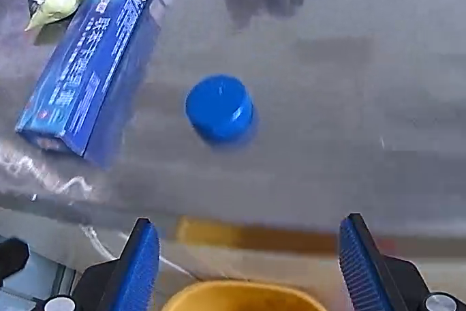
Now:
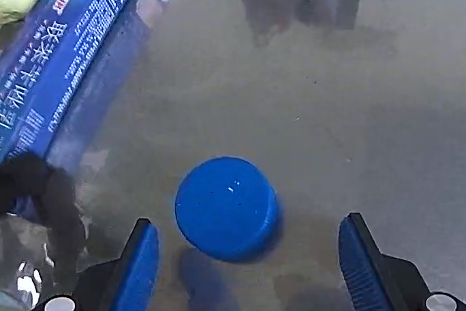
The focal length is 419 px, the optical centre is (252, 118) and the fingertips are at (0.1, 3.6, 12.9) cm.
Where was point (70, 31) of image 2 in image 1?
[112, 24]
